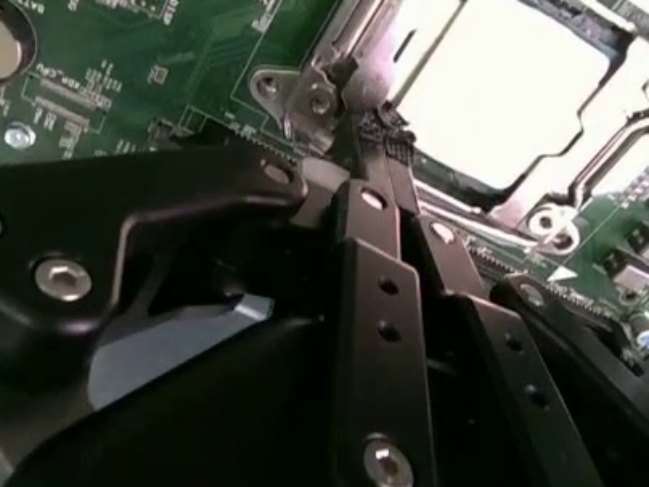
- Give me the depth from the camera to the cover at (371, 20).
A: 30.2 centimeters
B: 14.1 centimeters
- B: 14.1 centimeters
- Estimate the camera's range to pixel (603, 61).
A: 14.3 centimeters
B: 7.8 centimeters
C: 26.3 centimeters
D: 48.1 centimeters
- A: 14.3 centimeters
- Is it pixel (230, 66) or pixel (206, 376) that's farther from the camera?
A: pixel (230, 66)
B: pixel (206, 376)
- A: pixel (230, 66)
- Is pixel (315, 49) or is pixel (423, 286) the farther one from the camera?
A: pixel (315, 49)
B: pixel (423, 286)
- A: pixel (315, 49)
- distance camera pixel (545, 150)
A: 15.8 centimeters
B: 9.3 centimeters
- A: 15.8 centimeters
